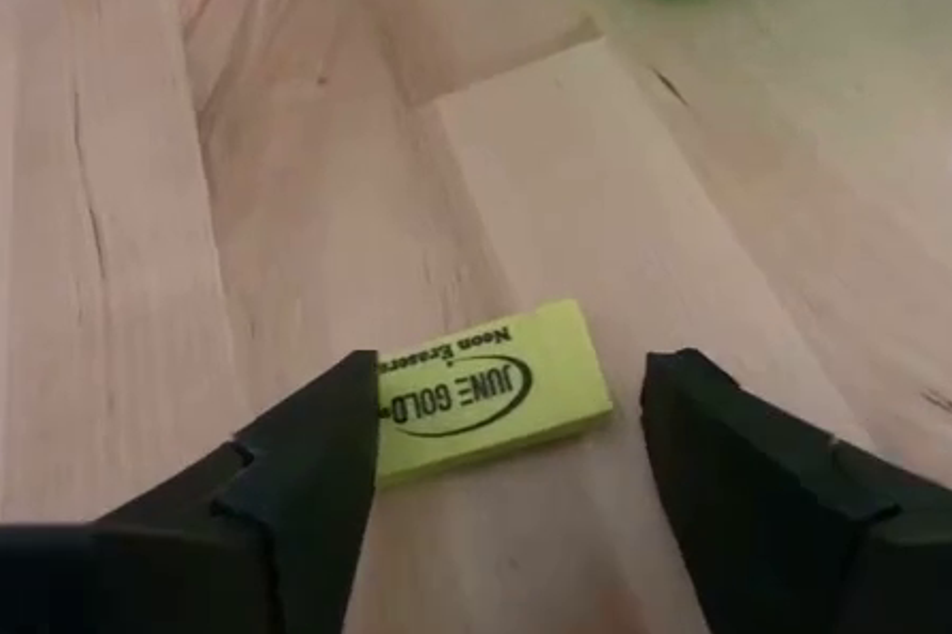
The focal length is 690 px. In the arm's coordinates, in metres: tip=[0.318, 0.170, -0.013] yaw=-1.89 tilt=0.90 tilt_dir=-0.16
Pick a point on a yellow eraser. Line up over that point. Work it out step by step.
Yellow eraser: at (492, 395)
Spot straight below the gripper: (527, 383)
Error right in the image: about -0.006 m
Error up in the image: about -0.002 m
Image right, in the arm's axes = (cos(yaw), sin(yaw)) = (cos(-1.89), sin(-1.89)) = (-0.314, -0.949)
Image up, in the arm's axes = (-sin(yaw), cos(yaw)) = (0.949, -0.314)
Move = error right * image right + error up * image up = -0.006 * (-0.314, -0.949) + (-0.002) * (0.949, -0.314) = (0.000, 0.006) m
Goal = tip + move = (0.318, 0.170) + (0.000, 0.006) = (0.318, 0.176) m
Length of the move = sqrt(0.000^2 + 0.006^2) = 0.006 m
Already lined up (within 0.02 m)? 0.006 < 0.02, so yes
